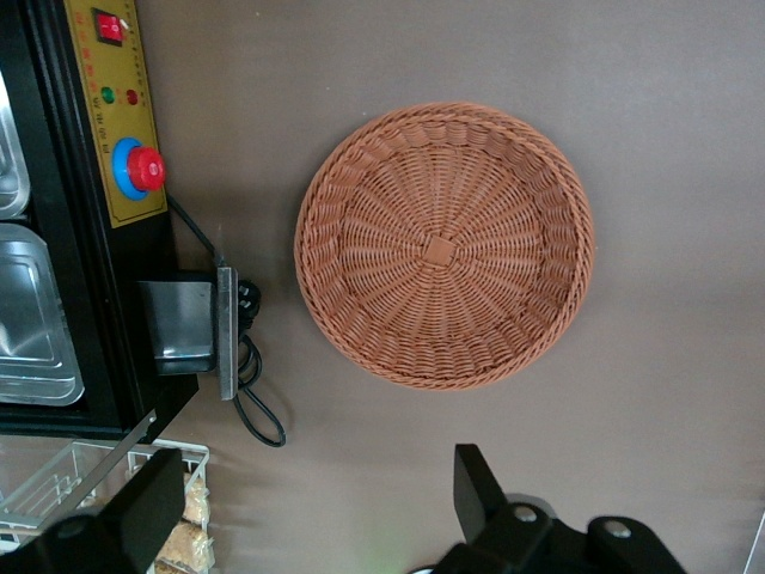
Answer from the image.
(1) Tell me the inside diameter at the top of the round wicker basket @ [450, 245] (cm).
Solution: ~27.5 cm
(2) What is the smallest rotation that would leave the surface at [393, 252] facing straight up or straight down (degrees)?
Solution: ~1 deg
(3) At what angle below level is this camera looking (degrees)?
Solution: ~70 deg
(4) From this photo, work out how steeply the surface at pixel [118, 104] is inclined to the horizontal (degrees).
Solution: ~89 deg
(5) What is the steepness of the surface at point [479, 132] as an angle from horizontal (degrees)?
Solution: ~62 deg
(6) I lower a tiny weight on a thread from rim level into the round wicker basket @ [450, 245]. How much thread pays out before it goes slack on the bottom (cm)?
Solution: ~4.4 cm
